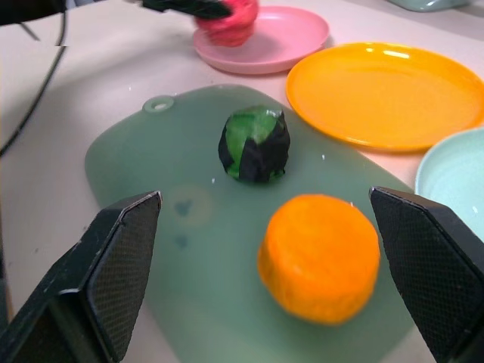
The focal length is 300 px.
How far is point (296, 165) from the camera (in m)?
0.263
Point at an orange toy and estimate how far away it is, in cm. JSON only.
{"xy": [318, 261], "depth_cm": 14.2}
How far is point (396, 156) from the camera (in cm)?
26.2
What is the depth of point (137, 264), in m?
0.077
